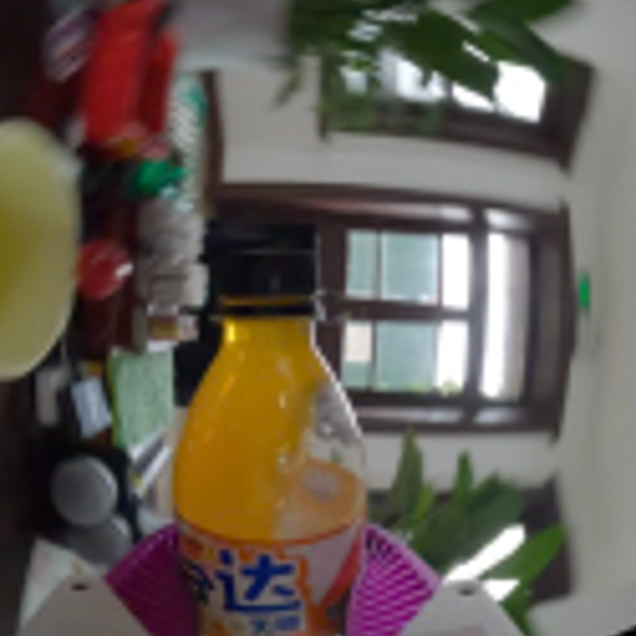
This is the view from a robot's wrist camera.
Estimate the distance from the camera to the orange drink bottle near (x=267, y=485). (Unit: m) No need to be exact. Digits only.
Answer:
0.1
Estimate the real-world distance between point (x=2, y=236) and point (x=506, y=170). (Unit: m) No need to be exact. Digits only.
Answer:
3.7
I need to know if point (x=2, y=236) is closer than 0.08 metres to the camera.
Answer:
no
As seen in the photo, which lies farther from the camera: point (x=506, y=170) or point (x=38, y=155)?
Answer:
point (x=506, y=170)
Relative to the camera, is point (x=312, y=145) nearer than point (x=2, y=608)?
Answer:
no
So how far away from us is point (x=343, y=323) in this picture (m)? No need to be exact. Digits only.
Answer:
3.6
